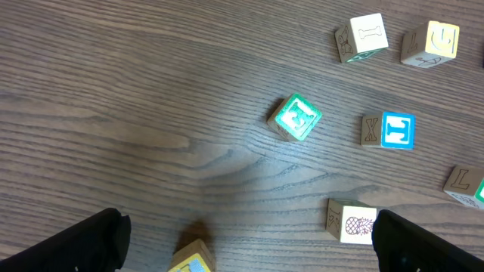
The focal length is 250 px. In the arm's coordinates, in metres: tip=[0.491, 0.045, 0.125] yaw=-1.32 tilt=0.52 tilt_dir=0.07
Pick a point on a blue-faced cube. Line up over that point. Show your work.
Blue-faced cube: at (387, 127)
Spot straight below the gripper: (226, 182)
Error right in the image ~ 0.136 m
Error up in the image ~ 0.050 m
Image right, in the arm's axes = (cos(yaw), sin(yaw)) = (cos(-1.32), sin(-1.32)) = (0.248, -0.969)
Image up, in the arm's axes = (-sin(yaw), cos(yaw)) = (0.969, 0.248)
Move = error right * image right + error up * image up = 0.136 * (0.248, -0.969) + 0.050 * (0.969, 0.248) = (0.082, -0.119) m
Target = tip + move = (0.491, 0.045) + (0.082, -0.119) = (0.573, -0.074) m
Distance to move = sqrt(0.082**2 + (-0.119)**2) = 0.145 m
Lined up to begin with (within 0.02 m)? 0.145 >= 0.02, so no
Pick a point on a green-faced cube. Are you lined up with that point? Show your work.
Green-faced cube: at (295, 118)
Spot straight below the gripper: (226, 182)
Error right in the image ~ 0.053 m
Error up in the image ~ 0.055 m
Image right, in the arm's axes = (cos(yaw), sin(yaw)) = (cos(-1.32), sin(-1.32)) = (0.248, -0.969)
Image up, in the arm's axes = (-sin(yaw), cos(yaw)) = (0.969, 0.248)
Move = error right * image right + error up * image up = 0.053 * (0.248, -0.969) + 0.055 * (0.969, 0.248) = (0.066, -0.038) m
Target = tip + move = (0.491, 0.045) + (0.066, -0.038) = (0.557, 0.007) m
Distance to move = sqrt(0.066**2 + (-0.038)**2) = 0.076 m
Lined up (within 0.02 m)? 0.076 >= 0.02, so no
